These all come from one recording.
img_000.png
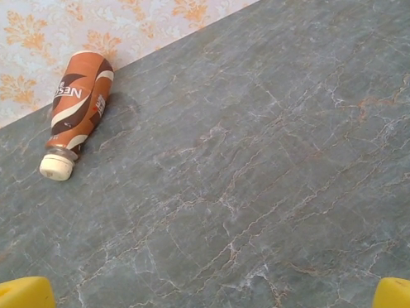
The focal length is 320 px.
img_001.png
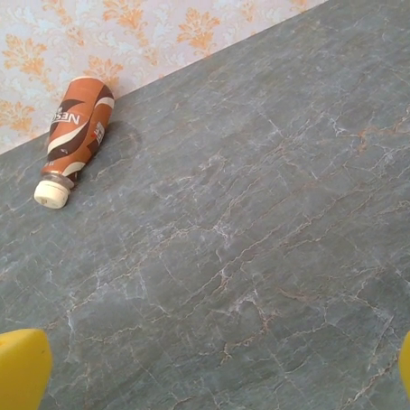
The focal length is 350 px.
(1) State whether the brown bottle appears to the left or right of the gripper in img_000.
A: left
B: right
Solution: A: left
